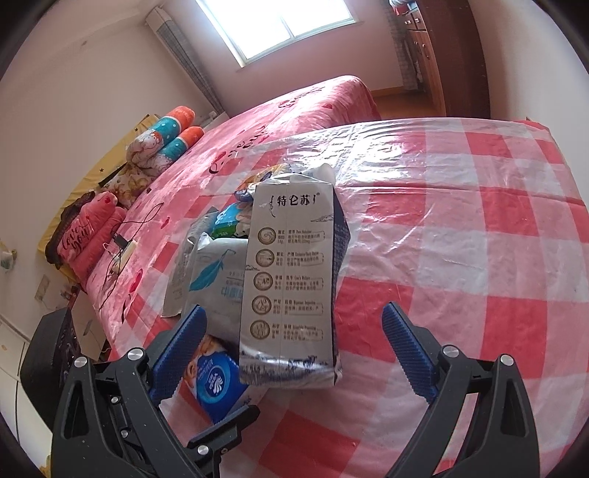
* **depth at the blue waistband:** not visible
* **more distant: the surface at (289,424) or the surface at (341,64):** the surface at (341,64)
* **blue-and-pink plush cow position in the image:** no blue-and-pink plush cow in this image
